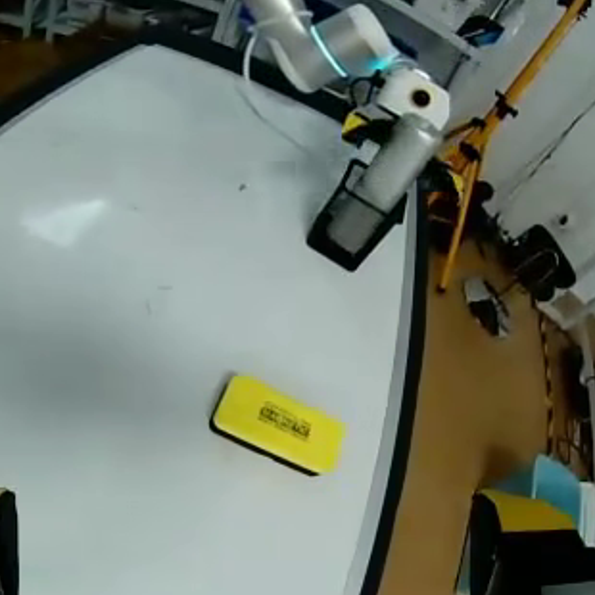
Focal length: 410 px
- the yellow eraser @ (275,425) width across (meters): 0.05
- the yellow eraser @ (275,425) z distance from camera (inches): 13
